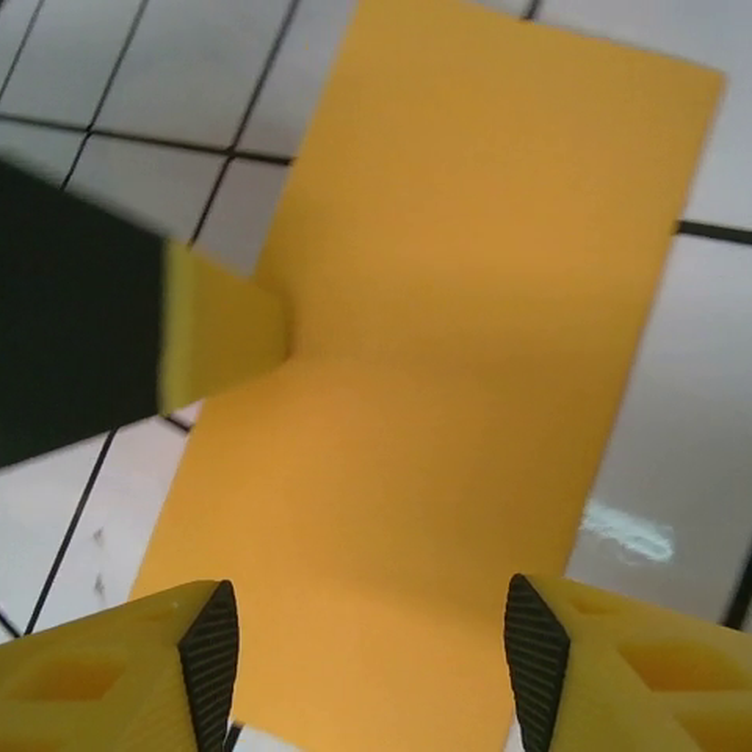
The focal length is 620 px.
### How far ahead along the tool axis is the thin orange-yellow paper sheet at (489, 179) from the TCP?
About 9.9 cm

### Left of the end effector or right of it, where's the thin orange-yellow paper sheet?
Right

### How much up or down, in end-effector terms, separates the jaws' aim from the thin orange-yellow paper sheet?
4.8 cm up

